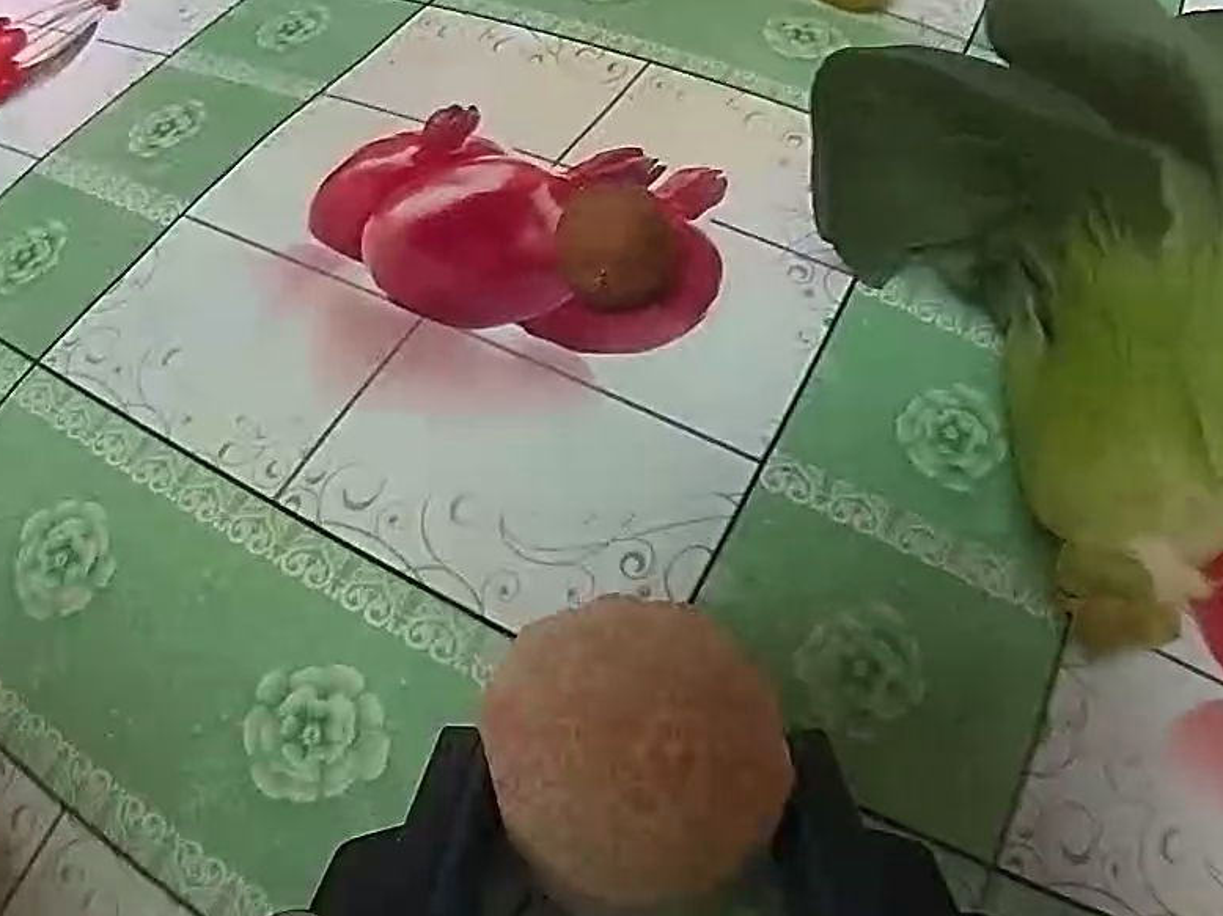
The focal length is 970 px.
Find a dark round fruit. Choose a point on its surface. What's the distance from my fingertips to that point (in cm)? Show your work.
Where the fingertips would meet: pixel (632, 772), depth: about 12.9 cm
Dark round fruit: pixel (618, 249), depth: about 16.3 cm
Forward = object depth - fingertip depth = 16.3 - 12.9 = 3.4 cm
Right of the fingertips: about -0.2 cm
Down from the fingertips: about -8.1 cm
Total distance = sqrt(forward^2 + right^2 + down^2) = sqrt(3.4^2 + (-0.2)^2 + (-8.1)^2) = 8.8 cm
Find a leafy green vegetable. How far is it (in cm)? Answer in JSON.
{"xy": [1143, 192], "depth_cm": 12.3}
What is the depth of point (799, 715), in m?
0.138
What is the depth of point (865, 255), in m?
0.173
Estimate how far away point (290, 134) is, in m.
0.203
